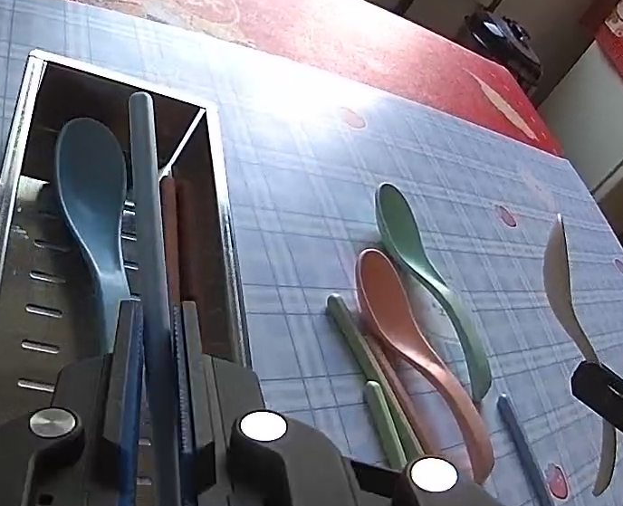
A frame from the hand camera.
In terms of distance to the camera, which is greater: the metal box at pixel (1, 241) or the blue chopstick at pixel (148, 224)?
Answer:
metal box
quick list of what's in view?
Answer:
spoons, chopsticks, metal box, grippers, checked tablecloth
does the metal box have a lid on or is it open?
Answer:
It's open at the top with no lid on.
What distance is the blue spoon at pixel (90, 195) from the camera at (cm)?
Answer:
22.6
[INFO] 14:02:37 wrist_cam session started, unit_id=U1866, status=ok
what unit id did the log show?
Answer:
U1866
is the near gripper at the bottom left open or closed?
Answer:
It's mostly closed, with its jaws around a thin blue stick.
